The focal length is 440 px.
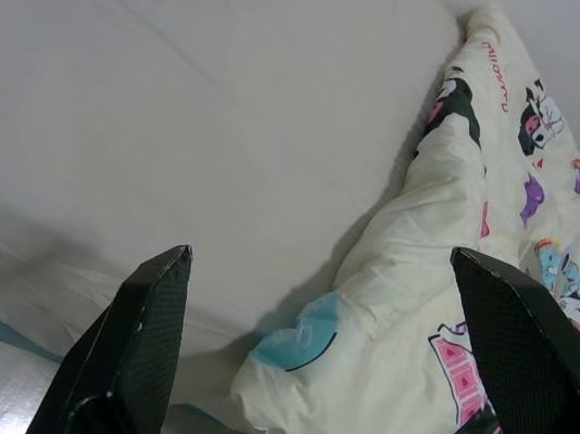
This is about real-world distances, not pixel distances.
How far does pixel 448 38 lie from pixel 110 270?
691mm

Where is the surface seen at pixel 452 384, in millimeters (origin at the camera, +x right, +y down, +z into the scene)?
(156, 160, 406)

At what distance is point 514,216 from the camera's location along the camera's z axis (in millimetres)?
650

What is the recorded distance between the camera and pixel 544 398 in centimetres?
7.2

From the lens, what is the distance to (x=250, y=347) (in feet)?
1.141

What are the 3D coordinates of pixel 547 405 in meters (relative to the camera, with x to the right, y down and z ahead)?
(0.044, 0.032, 0.072)

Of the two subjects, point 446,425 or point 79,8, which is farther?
point 446,425

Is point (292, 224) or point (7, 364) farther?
point (7, 364)

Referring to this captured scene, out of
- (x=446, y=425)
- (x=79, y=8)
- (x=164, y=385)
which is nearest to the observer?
(x=164, y=385)

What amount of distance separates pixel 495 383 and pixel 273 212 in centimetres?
29.2

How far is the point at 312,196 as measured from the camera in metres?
0.407

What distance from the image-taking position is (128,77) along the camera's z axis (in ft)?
1.048

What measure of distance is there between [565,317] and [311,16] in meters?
0.484

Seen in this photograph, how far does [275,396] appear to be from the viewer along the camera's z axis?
11.56 inches

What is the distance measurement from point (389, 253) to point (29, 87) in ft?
1.019

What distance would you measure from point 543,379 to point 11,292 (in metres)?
0.379

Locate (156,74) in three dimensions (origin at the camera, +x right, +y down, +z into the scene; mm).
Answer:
(-107, -117, 335)

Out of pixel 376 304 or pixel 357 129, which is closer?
pixel 376 304

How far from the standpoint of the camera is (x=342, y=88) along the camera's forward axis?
0.485 metres

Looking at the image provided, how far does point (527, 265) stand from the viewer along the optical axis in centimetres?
71.3

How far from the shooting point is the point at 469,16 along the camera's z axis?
821 millimetres

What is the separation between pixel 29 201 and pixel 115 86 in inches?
4.17

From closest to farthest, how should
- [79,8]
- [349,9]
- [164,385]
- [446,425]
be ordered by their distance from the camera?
[164,385] → [79,8] → [446,425] → [349,9]
